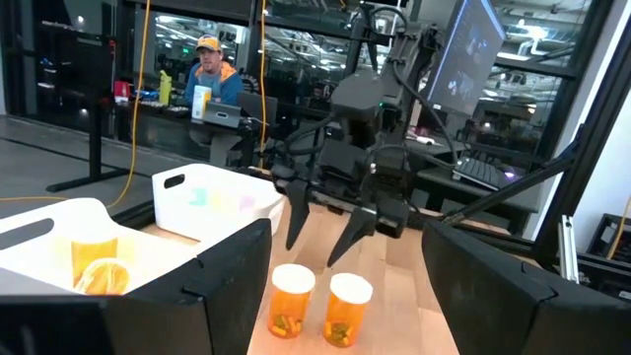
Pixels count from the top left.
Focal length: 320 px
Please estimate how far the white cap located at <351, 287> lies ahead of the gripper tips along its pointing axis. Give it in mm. 191 millimeters
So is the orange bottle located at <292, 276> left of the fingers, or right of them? left
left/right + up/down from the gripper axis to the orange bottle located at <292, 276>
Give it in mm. left: 39 millimeters, down: 159 millimeters
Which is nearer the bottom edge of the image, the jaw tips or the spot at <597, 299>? the spot at <597, 299>
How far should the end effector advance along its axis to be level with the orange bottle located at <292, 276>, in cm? 19 centimeters
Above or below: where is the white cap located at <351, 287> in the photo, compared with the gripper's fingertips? below
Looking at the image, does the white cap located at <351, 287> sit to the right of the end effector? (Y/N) Y
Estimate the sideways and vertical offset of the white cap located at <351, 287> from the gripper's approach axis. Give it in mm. right: 25 millimeters, down: 172 millimeters
